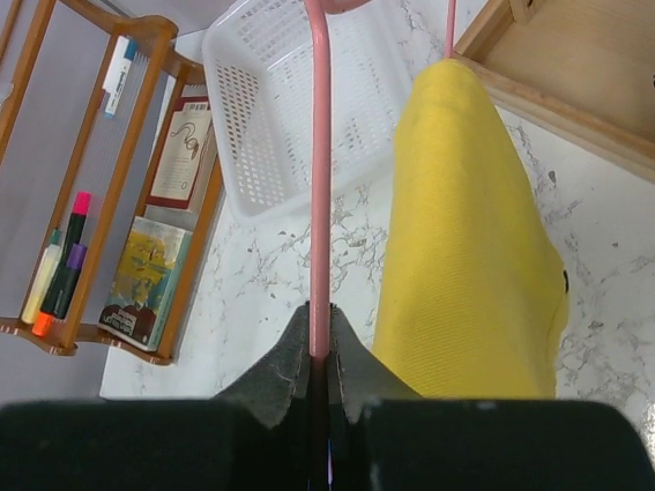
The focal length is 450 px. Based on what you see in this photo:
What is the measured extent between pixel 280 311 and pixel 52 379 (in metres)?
0.460

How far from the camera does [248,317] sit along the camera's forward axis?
65.9 centimetres

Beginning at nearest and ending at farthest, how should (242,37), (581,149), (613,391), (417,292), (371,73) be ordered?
(417,292)
(613,391)
(581,149)
(371,73)
(242,37)

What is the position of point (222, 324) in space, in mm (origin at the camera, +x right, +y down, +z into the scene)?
(-159, 119, 682)

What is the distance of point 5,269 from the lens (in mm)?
706

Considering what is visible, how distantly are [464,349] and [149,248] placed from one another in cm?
66.4

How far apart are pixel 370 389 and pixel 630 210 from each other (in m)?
0.473

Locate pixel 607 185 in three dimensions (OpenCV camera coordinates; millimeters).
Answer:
(287, -62, 462)

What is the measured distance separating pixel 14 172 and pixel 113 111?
202mm

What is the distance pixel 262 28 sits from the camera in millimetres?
691

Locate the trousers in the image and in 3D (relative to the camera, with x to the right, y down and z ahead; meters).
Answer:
(467, 240), at (0.060, -0.002, 0.193)

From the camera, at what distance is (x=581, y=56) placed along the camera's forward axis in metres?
0.497

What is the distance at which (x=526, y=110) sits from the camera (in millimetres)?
497

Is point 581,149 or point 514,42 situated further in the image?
point 514,42

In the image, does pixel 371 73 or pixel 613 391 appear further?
pixel 371 73

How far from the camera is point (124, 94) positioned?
2.203 feet

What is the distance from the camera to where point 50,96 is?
74.5 centimetres

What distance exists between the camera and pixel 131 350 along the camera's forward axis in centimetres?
70.9
